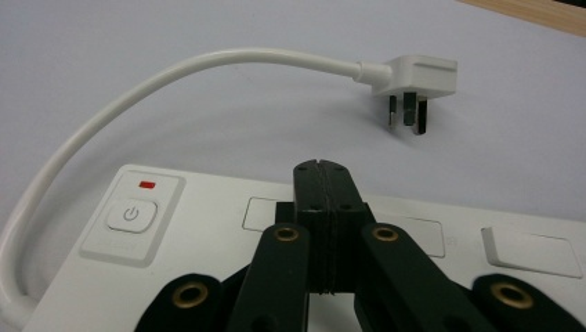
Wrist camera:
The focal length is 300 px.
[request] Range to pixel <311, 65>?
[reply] Roughly 14.4 centimetres from the viewpoint.
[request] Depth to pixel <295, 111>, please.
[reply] Estimated at 18.2 centimetres.
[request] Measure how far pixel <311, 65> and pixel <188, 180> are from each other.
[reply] Somewhere around 7.8 centimetres.
